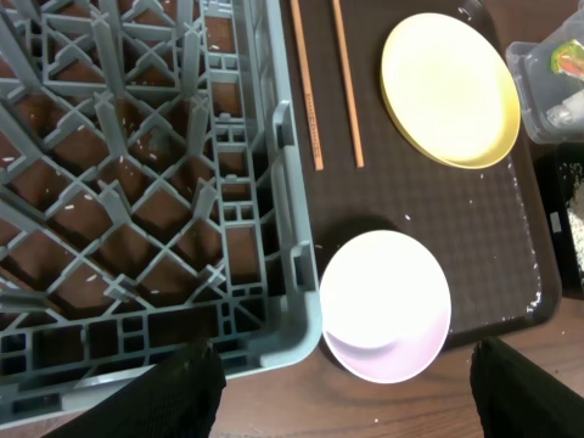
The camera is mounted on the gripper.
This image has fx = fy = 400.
estimated width of the yellow plate at pixel (448, 83):
185 millimetres
the yellow plate at pixel (448, 83) distance from viewpoint:
445 millimetres
